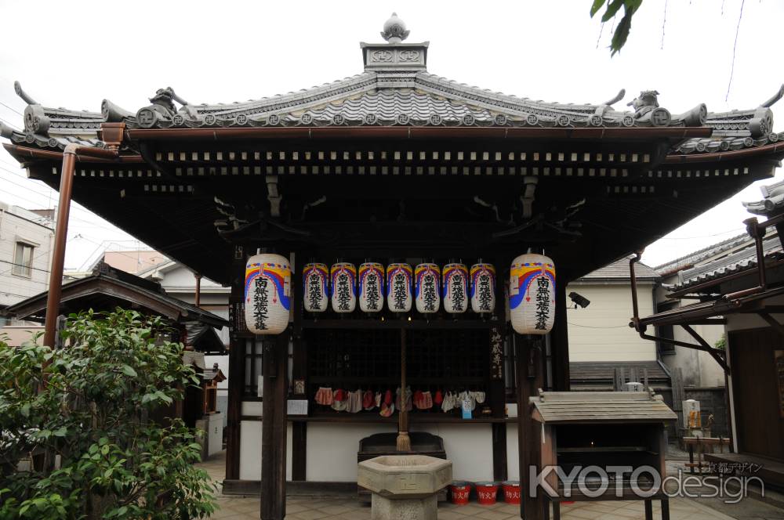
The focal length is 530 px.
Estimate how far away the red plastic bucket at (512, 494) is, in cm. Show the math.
Edge pixels: (511, 481), (511, 504)
Actual span ≈ 35.7 cm
Span in pixels = 504 - 481 = 23 px
Distance = focal length · actual span / span in pixels = 530 · 35.7 / 23 = 822.7 cm
